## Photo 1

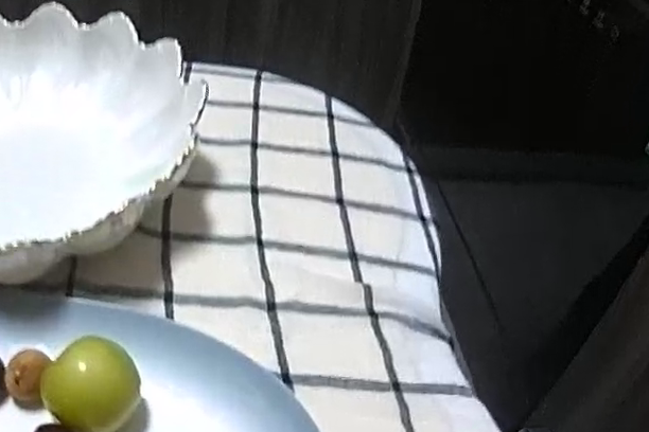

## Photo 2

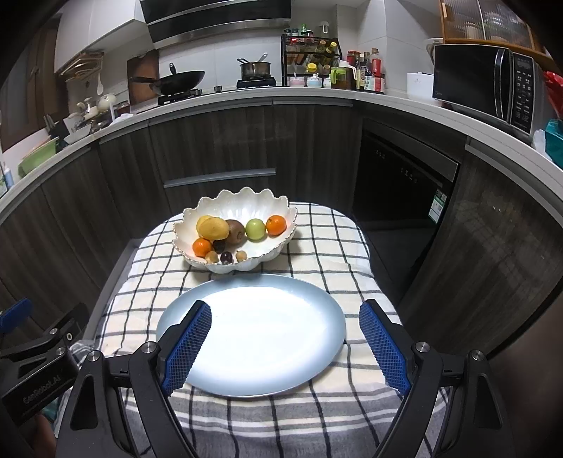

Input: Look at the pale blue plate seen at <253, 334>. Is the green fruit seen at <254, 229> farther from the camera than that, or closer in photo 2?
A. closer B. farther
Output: B
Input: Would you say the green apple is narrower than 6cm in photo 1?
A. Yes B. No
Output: A
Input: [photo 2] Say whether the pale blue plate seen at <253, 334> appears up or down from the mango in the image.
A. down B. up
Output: A
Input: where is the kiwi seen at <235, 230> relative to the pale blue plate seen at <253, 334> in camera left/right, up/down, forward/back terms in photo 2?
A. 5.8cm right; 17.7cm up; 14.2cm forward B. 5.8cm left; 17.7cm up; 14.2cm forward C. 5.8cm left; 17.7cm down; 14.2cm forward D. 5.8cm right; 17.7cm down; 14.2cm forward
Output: B
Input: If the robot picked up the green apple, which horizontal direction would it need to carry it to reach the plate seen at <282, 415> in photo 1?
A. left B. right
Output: B
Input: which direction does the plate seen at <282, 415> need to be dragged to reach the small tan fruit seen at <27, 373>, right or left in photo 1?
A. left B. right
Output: A
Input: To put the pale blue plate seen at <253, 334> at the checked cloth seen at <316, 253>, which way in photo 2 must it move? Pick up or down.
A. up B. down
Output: A
